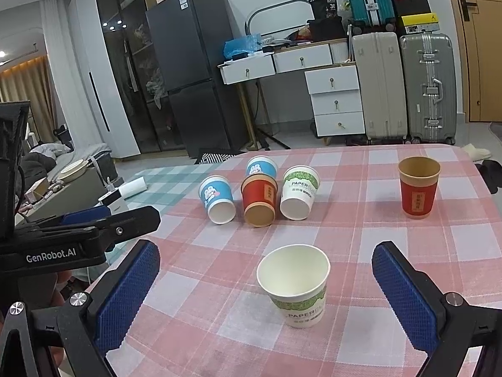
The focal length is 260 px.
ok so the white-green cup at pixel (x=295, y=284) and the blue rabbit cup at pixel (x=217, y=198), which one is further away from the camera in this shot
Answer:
The blue rabbit cup, it's more distant.
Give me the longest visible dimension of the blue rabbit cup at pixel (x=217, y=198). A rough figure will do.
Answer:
Approximately 0.11 meters.
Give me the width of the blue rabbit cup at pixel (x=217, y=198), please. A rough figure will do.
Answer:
roughly 0.06 meters
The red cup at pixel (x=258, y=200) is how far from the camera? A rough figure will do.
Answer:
I'd estimate 0.45 meters.
